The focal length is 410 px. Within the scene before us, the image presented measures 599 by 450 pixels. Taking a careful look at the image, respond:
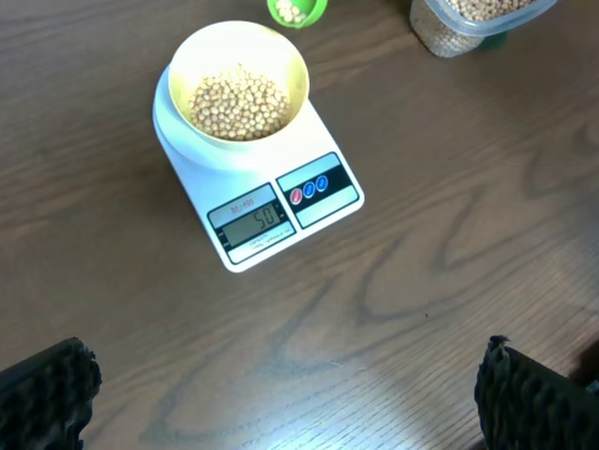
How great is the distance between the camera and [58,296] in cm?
35.5

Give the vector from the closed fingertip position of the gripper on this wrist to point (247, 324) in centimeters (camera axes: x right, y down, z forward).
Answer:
(-4.5, 5.7, 27.4)

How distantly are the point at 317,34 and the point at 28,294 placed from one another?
39.9 cm

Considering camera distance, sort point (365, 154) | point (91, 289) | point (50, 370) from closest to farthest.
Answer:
point (50, 370) → point (91, 289) → point (365, 154)

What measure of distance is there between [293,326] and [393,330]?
95 millimetres

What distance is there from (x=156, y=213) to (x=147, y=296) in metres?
0.079

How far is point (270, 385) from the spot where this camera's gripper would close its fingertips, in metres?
0.285

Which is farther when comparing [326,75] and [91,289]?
[326,75]

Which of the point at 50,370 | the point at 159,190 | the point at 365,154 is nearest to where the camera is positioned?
the point at 50,370

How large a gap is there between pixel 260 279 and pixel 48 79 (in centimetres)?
30.0

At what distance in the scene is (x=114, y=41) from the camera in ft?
1.410

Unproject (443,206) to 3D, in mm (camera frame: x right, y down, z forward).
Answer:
(150, -19, 425)

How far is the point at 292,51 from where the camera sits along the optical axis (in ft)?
1.168

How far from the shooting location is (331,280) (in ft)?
1.277

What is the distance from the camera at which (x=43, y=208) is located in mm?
373

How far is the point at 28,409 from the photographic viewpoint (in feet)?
0.231

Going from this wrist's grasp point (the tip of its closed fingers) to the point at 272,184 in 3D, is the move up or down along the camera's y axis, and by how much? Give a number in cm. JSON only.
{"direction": "up", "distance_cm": 7.2}

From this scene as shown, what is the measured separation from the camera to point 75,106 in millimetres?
404

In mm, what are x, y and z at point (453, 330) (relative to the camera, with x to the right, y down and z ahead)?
(148, 101, 391)

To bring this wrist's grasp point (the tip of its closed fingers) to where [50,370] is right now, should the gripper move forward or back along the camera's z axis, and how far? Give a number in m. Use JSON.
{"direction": "back", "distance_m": 0.018}

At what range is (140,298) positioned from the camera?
0.363 meters

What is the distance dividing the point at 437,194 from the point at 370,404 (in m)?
0.219

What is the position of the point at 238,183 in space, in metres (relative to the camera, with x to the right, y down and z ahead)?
(-0.057, -0.039, 0.380)

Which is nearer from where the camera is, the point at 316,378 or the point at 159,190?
the point at 316,378

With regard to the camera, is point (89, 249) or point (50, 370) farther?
point (89, 249)

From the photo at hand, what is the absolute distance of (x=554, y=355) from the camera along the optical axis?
39.8cm

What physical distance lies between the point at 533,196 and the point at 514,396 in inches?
16.53
